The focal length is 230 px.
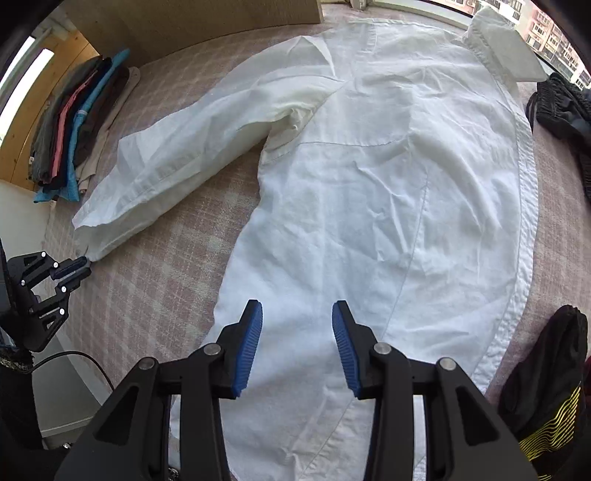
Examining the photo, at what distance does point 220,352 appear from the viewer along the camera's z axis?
73mm

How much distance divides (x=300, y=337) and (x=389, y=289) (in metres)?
0.057

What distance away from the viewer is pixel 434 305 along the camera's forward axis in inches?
4.31

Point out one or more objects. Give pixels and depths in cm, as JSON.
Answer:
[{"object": "pink plaid bedcover", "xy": [155, 296], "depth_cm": 17.8}, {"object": "white shirt", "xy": [388, 178], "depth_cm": 12.5}]

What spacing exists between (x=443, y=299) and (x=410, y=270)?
29mm

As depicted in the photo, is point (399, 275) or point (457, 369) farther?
point (399, 275)

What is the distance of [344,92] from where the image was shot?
0.459 ft

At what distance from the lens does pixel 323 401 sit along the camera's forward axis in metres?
0.115

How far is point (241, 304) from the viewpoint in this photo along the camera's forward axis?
137 millimetres

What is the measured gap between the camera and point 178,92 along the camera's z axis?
225 millimetres

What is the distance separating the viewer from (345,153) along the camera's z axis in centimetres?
13.4

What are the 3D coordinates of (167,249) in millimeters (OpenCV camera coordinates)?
(-113, 3, 180)

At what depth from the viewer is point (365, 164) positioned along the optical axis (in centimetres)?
13.0

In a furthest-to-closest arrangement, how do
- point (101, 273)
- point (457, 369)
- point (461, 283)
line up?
1. point (101, 273)
2. point (461, 283)
3. point (457, 369)

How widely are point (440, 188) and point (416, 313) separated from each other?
0.248 feet

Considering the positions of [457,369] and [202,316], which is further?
[202,316]

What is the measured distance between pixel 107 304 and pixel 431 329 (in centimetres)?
32.2

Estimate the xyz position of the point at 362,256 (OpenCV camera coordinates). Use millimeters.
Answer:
(38, 6, 124)
